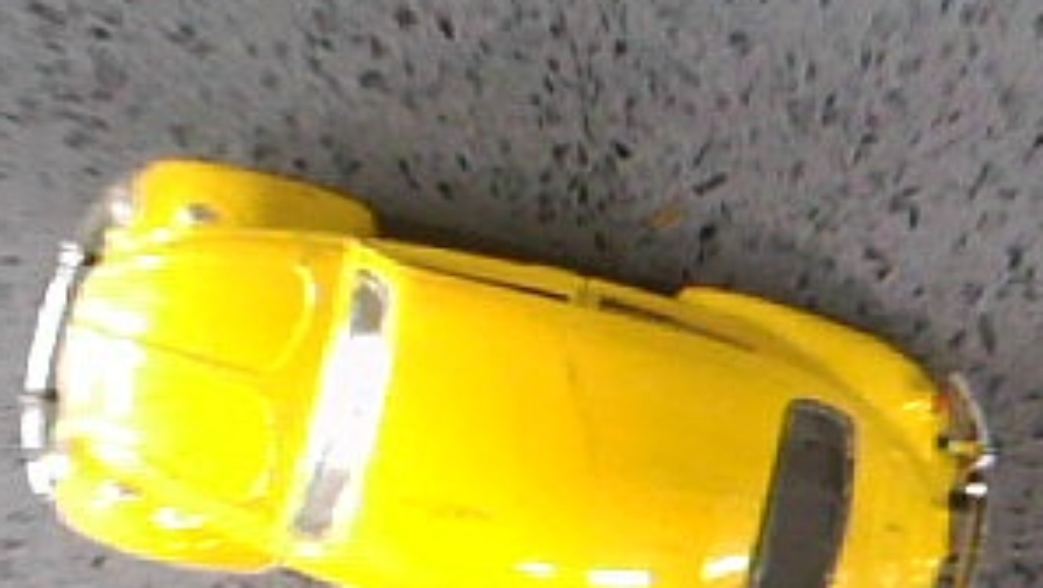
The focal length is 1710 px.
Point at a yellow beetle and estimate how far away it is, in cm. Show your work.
Location: (701, 488)
Edge pixels: (41, 318), (971, 565)
Apparent span = √((971 − 41)² + (565 − 318)²) = 962 px
Physical span ≈ 10.8 cm
Distance = focal length × physical span ÷ apparent span = 1710 × 10.8 ÷ 962 = 19.2 cm
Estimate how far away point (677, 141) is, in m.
0.217
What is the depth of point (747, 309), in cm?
19.8
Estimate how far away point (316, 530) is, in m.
0.178
